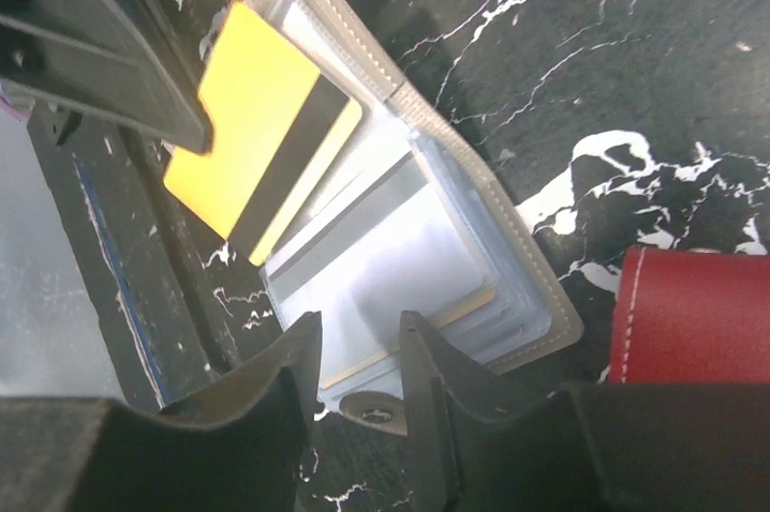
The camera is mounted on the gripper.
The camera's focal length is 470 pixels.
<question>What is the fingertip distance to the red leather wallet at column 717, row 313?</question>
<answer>0.093 metres</answer>
